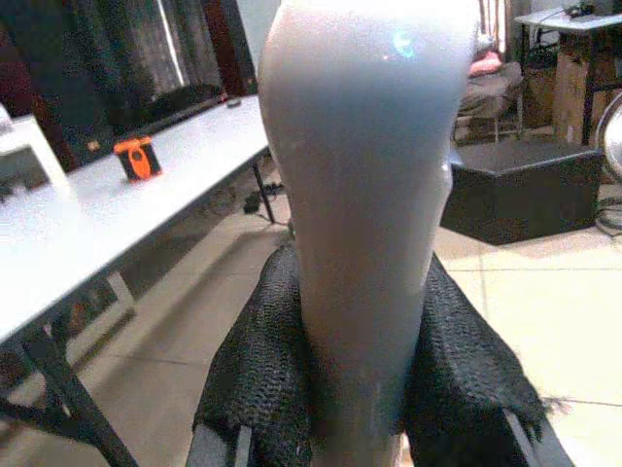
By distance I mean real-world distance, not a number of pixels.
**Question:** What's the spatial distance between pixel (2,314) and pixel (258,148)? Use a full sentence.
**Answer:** The segment joining pixel (2,314) and pixel (258,148) has a length of 52.9 cm.

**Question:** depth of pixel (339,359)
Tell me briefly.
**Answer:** The distance between the lens and pixel (339,359) is 6.2 cm.

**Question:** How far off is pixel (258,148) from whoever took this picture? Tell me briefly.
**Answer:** The distance between the lens and pixel (258,148) is 83.6 cm.

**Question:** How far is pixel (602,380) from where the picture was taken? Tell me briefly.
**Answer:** The camera sees pixel (602,380) at a depth of 85.9 cm.

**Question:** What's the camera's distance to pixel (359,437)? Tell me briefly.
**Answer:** Pixel (359,437) sits 6.6 cm from the camera.

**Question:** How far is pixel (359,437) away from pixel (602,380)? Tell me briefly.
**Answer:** As the crow flies, pixel (359,437) to pixel (602,380) is 104.7 cm.

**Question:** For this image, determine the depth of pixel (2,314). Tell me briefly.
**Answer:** The range from the camera to pixel (2,314) is 45.2 cm.

